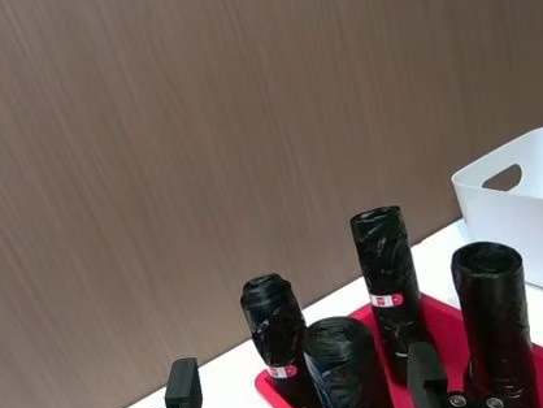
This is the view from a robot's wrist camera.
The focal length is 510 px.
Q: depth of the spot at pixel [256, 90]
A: 57.0 centimeters
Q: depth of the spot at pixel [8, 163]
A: 47.8 centimeters
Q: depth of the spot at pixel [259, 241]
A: 60.7 centimeters
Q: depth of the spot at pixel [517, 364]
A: 33.7 centimeters
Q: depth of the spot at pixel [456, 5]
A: 66.4 centimeters
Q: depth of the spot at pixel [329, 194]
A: 63.6 centimeters
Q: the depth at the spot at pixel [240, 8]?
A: 54.4 centimeters
